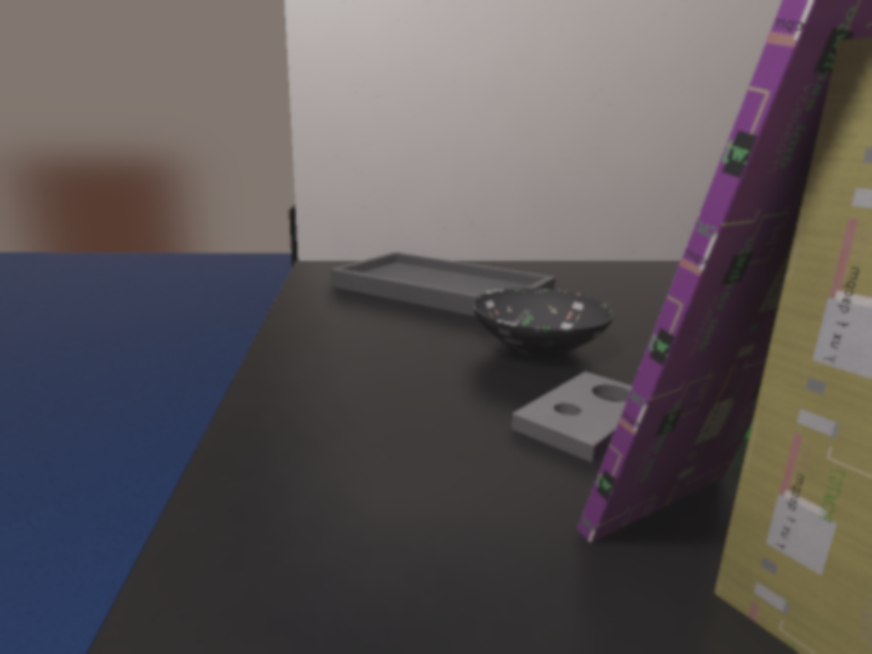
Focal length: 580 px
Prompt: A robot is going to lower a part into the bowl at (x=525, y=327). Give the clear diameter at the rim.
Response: around 0.095 meters

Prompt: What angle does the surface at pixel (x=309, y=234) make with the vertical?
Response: around 0 degrees

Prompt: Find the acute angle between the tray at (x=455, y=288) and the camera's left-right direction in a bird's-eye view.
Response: around 32 degrees

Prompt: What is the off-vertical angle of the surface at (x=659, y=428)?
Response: around 13 degrees

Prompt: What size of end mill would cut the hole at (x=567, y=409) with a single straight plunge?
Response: around 0.015 meters

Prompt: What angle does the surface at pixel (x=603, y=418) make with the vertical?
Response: around 90 degrees

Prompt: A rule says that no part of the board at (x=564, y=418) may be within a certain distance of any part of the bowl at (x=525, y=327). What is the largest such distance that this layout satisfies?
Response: around 0.025 meters

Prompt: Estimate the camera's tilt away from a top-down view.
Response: around 71 degrees

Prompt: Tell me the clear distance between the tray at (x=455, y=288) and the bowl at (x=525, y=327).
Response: around 0.014 meters

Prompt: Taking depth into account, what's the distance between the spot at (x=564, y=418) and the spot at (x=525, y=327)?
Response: around 0.083 meters

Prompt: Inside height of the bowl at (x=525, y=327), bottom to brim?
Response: around 0.026 meters

